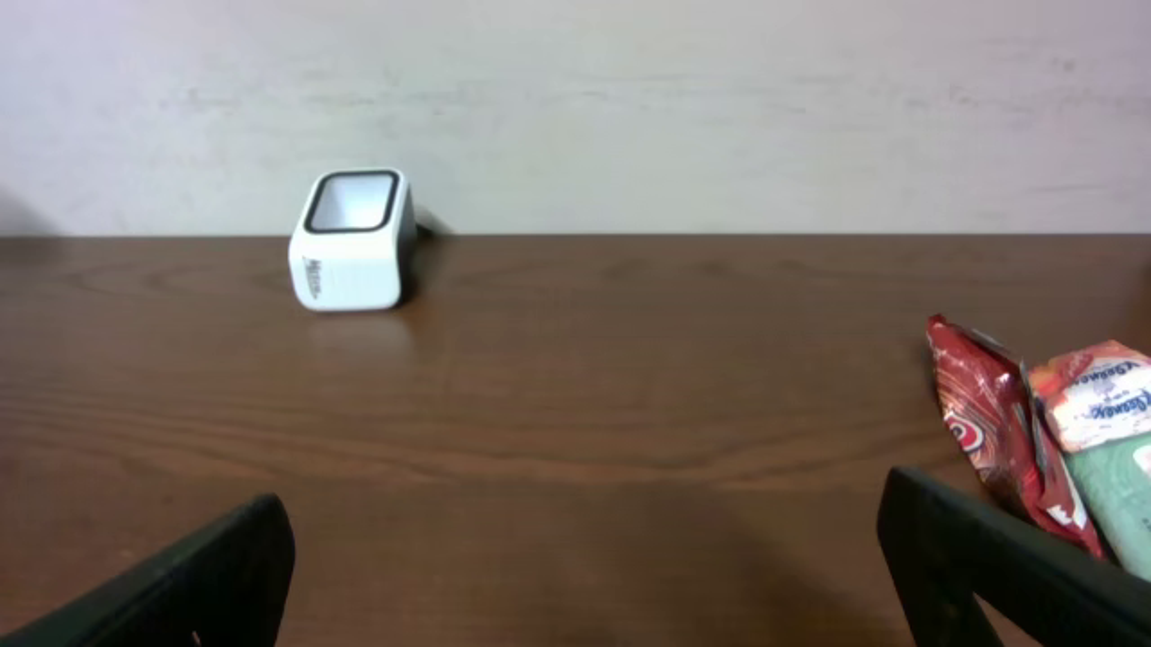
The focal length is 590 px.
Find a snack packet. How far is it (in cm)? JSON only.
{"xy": [993, 421], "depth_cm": 33.0}
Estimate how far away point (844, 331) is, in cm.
44.4
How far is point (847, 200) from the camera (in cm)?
57.8
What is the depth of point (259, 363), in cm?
42.6
